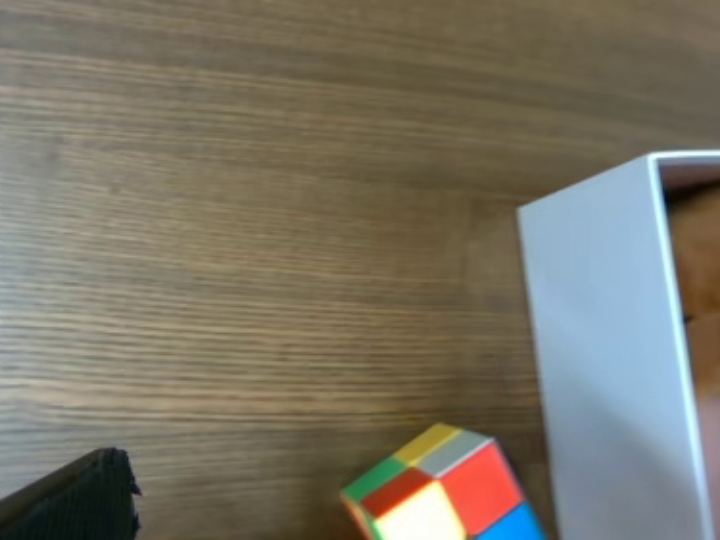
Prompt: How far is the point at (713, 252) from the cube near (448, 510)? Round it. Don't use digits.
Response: fourteen centimetres

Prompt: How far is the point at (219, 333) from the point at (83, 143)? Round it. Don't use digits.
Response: nine centimetres

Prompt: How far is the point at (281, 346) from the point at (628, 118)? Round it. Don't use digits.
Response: twenty-one centimetres

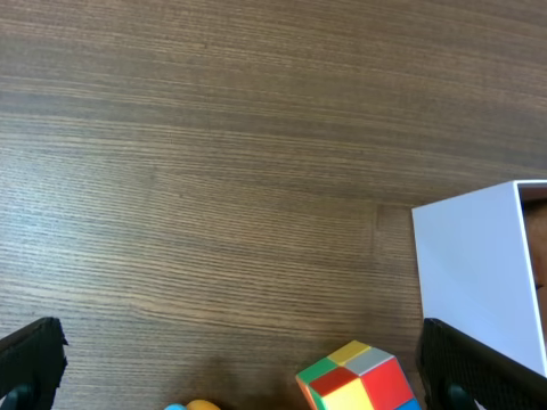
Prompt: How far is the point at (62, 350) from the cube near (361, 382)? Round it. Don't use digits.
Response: seventeen centimetres

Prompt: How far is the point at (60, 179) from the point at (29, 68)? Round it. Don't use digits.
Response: nine centimetres

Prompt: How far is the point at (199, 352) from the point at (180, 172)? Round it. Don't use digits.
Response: twelve centimetres

